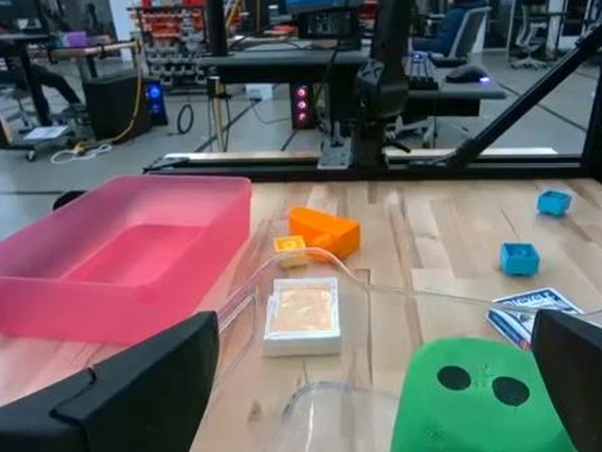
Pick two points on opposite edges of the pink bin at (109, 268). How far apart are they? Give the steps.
True span ~ 27.8 cm
Opposite edges: (0, 331), (250, 191)
Span in the image = sqrt((250 - 0)**2 + (331 - 191)**2) = 287 px
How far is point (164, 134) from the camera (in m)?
4.60
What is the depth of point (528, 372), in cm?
22.1
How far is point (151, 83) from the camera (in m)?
4.63
